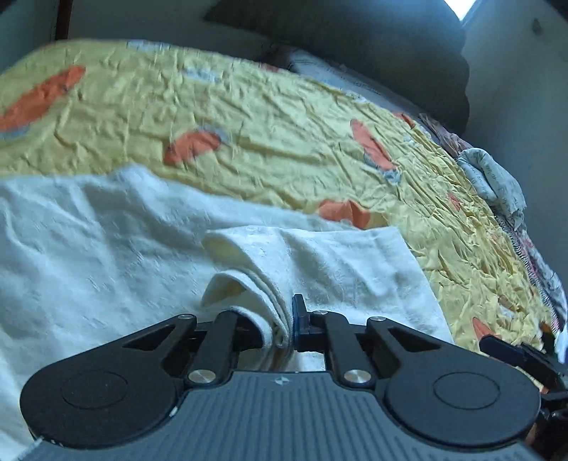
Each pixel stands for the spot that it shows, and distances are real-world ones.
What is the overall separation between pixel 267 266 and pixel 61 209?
0.160 meters

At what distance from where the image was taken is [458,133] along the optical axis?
1.748 metres

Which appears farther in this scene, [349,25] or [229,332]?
[349,25]

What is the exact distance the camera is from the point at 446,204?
0.496 m

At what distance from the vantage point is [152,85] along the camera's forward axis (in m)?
0.315

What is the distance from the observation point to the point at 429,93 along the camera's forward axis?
1.401 meters

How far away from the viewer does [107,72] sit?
0.293m

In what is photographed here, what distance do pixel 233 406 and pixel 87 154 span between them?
26.1 cm

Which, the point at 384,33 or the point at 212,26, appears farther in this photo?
the point at 384,33

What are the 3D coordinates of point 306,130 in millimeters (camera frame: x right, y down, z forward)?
(38, -174, 397)

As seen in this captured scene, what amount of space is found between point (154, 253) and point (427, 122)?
151.4 centimetres

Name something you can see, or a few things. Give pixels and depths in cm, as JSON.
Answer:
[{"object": "white towel", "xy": [107, 255], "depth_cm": 15.5}, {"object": "yellow bedspread", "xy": [270, 135], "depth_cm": 34.5}]

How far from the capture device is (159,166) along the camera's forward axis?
9.10 inches

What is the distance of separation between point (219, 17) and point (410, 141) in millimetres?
1002

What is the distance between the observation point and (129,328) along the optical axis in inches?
5.52

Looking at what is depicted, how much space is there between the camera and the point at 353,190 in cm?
35.0

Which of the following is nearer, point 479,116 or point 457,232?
point 457,232

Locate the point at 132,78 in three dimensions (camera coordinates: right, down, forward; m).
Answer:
(-0.232, -0.250, 0.308)
